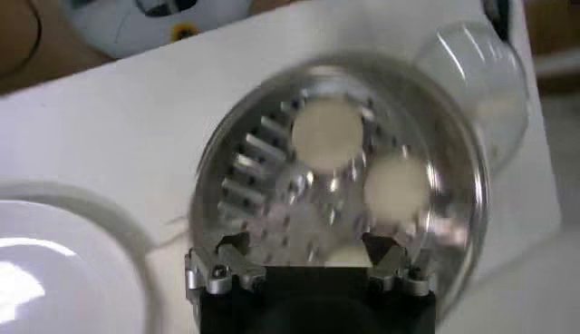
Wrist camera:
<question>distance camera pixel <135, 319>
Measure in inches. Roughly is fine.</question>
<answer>Around 17 in</answer>
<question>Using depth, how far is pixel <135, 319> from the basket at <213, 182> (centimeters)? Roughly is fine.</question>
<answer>Around 29 cm</answer>
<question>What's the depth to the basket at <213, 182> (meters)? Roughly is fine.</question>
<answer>Around 0.29 m</answer>
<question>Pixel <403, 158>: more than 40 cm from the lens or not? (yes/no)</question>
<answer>No</answer>
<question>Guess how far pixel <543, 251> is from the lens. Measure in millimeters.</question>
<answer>Around 620 mm</answer>
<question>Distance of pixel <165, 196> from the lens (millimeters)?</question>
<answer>Around 429 mm</answer>
